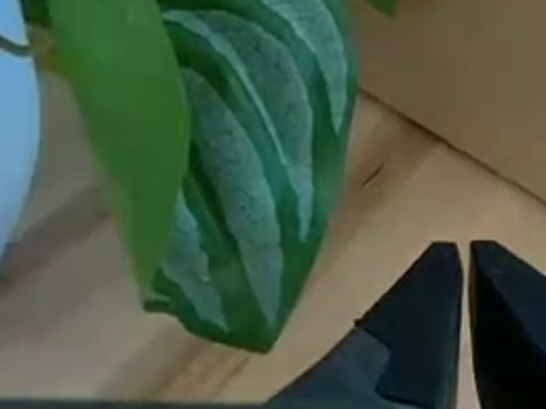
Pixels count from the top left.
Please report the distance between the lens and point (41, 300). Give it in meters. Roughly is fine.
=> ~0.17 m
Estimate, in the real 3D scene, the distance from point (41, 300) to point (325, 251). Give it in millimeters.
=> ~66 mm
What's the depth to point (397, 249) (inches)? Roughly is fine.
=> ~7 in
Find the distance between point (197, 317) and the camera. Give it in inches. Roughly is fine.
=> ~5 in
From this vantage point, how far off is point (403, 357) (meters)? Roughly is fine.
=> ~0.07 m
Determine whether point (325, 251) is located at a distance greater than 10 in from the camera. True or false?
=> False
